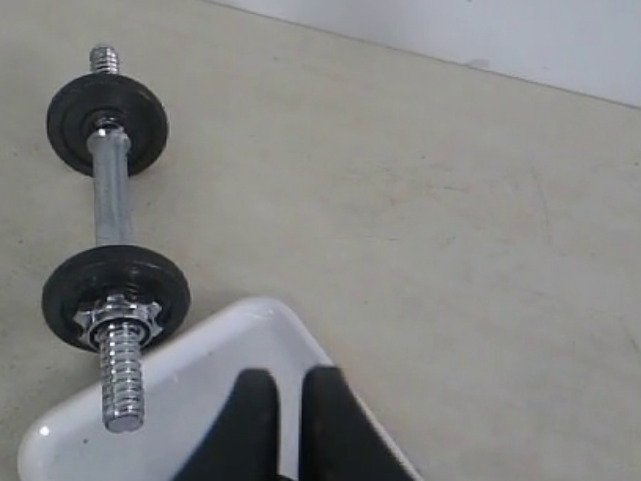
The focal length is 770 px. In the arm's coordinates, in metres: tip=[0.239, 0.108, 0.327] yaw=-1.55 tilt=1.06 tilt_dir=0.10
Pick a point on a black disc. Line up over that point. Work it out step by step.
Black disc: at (101, 271)
Going straight down, the gripper lands: below the image
Offset right in the image ≈ -0.146 m
Offset up in the image ≈ 0.218 m
Image right, in the arm's axes = (cos(yaw), sin(yaw)) = (cos(-1.55), sin(-1.55)) = (0.021, -1.000)
Image up, in the arm's axes = (-sin(yaw), cos(yaw)) = (1.000, 0.021)
Move = offset right × image right + offset up × image up = -0.146 × (0.021, -1.000) + 0.218 × (1.000, 0.021) = (0.215, 0.151) m
Target = tip + move = (0.239, 0.108) + (0.215, 0.151) = (0.454, 0.259) m
Distance to move = √(0.215² + 0.151²) = 0.263 m
Lined up already (within 0.02 m)? 0.263 ≥ 0.02, so no
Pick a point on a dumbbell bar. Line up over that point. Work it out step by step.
Dumbbell bar: at (115, 297)
Going straight down, the gripper lands: below the image
Offset right in the image ≈ -0.142 m
Offset up in the image ≈ 0.210 m
Image right, in the arm's axes = (cos(yaw), sin(yaw)) = (cos(-1.55), sin(-1.55)) = (0.021, -1.000)
Image up, in the arm's axes = (-sin(yaw), cos(yaw)) = (1.000, 0.021)
Move = offset right × image right + offset up × image up = -0.142 × (0.021, -1.000) + 0.210 × (1.000, 0.021) = (0.207, 0.146) m
Target = tip + move = (0.239, 0.108) + (0.207, 0.146) = (0.446, 0.254) m
Distance to move = √(0.207² + 0.146²) = 0.253 m
Lined up already (within 0.02 m)? 0.253 ≥ 0.02, so no
